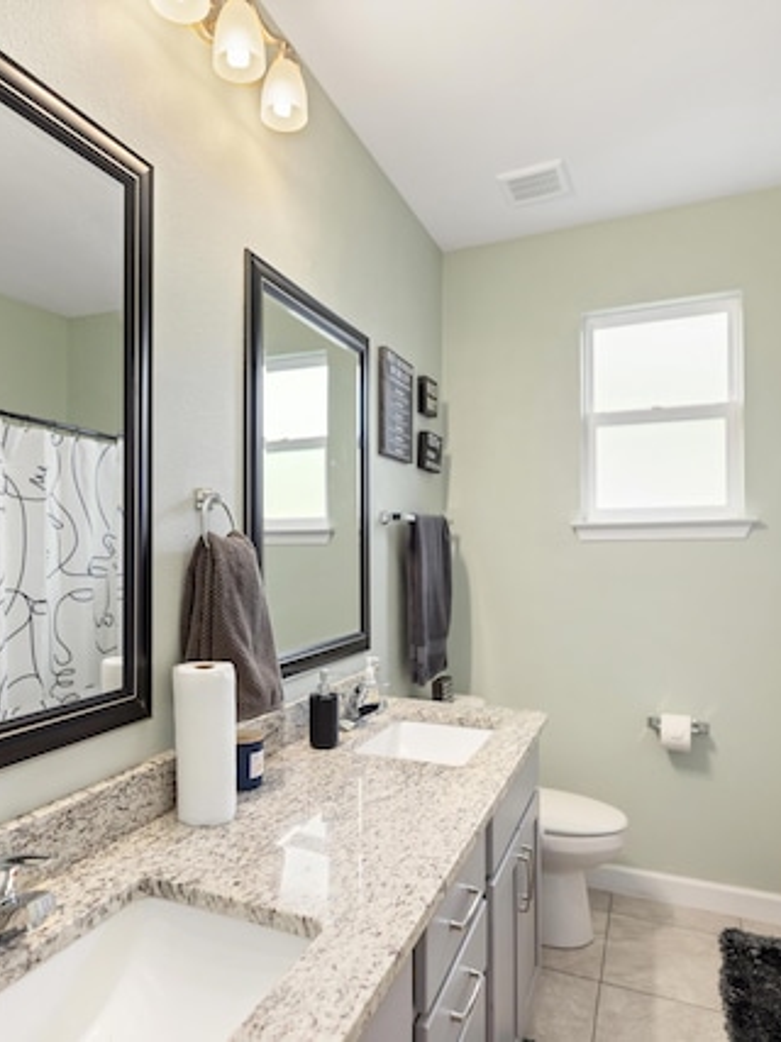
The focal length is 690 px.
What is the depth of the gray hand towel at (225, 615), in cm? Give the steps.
Edge pixels: (207, 531), (244, 720)
Real size ~ 37.8 cm
Size in the image = sqrt((244 - 207)**2 + (720 - 531)**2) = 193 px
Distance = focal length * real size / size in the image = 690 * 37.8 / 193 = 135.1 cm
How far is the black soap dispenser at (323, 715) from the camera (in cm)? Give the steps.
Edge pixels: (324, 670), (323, 750)
Real size ~ 19.4 cm
Size in the image = sqrt((324 - 323)**2 + (750 - 670)**2) = 80 px
Distance = focal length * real size / size in the image = 690 * 19.4 / 80 = 167.3 cm
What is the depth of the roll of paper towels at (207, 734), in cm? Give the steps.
Edge pixels: (202, 662), (208, 826)
Real size ~ 28.6 cm
Size in the image = sqrt((208 - 202)**2 + (826 - 662)**2) = 164 px
Distance = focal length * real size / size in the image = 690 * 28.6 / 164 = 120.3 cm
